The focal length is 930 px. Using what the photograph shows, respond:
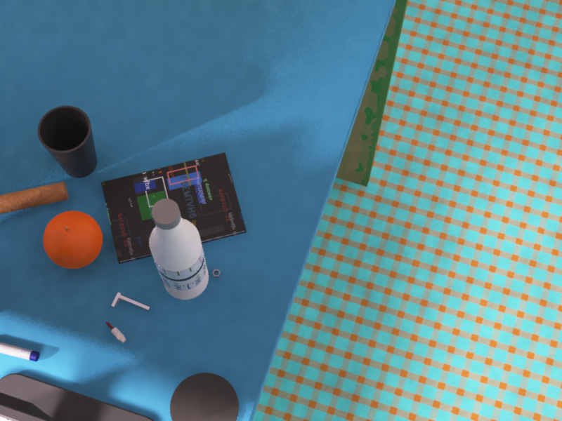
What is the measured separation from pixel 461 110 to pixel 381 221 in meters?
0.36

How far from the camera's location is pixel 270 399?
6.615ft

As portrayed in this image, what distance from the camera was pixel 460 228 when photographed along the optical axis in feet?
7.11

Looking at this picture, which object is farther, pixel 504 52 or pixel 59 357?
pixel 504 52

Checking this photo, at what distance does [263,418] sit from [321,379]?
0.15 metres

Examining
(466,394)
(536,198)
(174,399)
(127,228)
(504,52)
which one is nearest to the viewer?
(174,399)

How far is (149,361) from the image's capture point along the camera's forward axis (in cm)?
117.9

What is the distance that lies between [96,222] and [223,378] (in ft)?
0.85

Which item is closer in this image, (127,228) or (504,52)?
(127,228)

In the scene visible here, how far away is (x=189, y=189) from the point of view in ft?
4.13

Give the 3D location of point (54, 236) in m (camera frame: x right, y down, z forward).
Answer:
(-0.285, 0.033, 1.172)

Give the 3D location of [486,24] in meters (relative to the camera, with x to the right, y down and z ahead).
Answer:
(0.525, -0.476, 2.378)

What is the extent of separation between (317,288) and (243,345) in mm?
935

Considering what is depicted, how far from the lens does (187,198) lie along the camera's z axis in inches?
49.35

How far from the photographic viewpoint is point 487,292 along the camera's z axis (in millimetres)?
2107

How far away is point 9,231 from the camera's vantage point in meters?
1.25

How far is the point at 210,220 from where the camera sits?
124.1 cm
